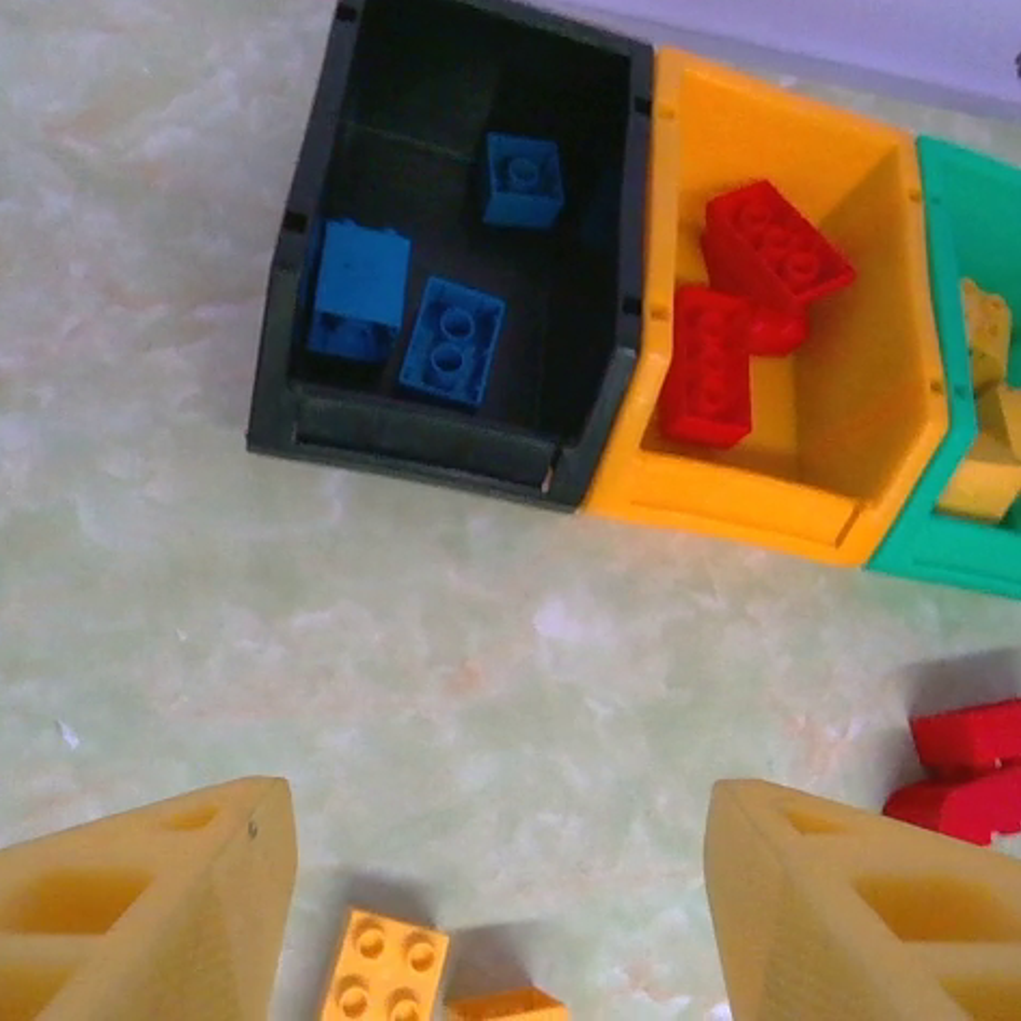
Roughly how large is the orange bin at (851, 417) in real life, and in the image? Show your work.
Physical span ≈ 18.2 cm
Edges: (754, 541), (823, 104)
Span in the image = sqrt((823 - 754)^2 + (541 - 104)^2) = 442 px
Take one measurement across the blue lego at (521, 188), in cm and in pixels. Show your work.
Physical span ≈ 3.8 cm
Edges: (519, 225), (526, 139)
Span in the image = sqrt((526 - 519)^2 + (225 - 139)^2) = 86 px
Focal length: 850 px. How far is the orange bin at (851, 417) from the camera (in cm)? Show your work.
Distance = focal length * physical span / span in the image = 850 * 18.2 / 442 = 35.0 cm
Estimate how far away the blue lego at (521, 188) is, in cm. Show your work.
Distance = focal length * physical span / span in the image = 850 * 3.8 / 86 = 37.6 cm
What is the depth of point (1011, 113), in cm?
52.5
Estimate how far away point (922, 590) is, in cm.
37.8
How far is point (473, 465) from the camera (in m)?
0.300
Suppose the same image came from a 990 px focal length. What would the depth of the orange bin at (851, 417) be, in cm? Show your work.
Distance = focal length * physical span / span in the image = 990 * 18.2 / 442 = 40.8 cm
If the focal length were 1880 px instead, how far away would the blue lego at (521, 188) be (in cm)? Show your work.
Distance = focal length * physical span / span in the image = 1880 * 3.8 / 86 = 83.1 cm
